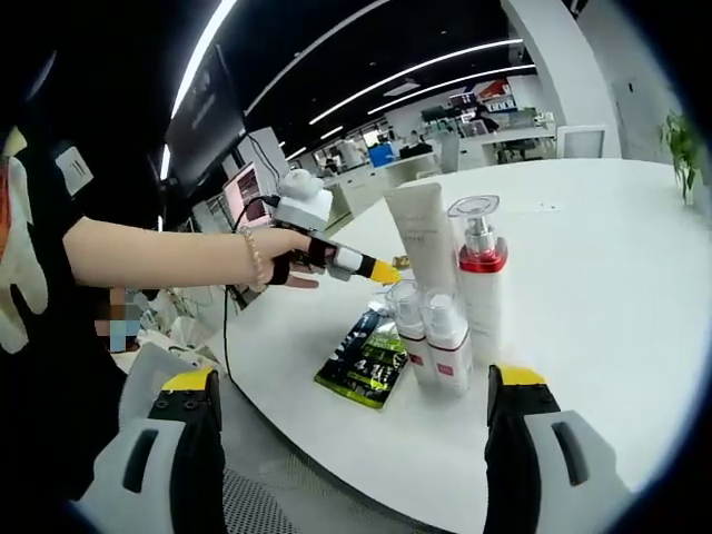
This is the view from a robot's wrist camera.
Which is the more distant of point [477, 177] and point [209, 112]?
point [477, 177]
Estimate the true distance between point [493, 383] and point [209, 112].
0.885 metres
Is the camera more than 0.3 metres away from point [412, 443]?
no
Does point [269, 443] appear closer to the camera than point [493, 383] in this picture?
no
